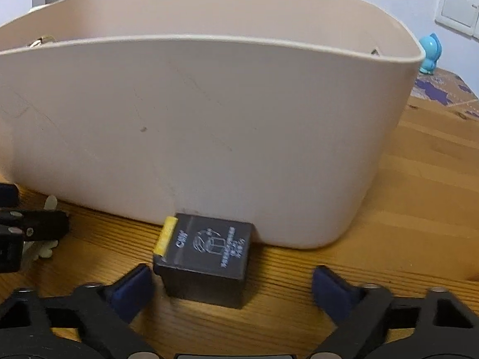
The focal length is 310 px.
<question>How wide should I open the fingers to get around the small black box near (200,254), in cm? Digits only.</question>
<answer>4.2</answer>
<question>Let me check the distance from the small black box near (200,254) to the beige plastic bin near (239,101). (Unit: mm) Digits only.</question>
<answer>70</answer>
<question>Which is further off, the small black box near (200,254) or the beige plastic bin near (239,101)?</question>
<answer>small black box</answer>
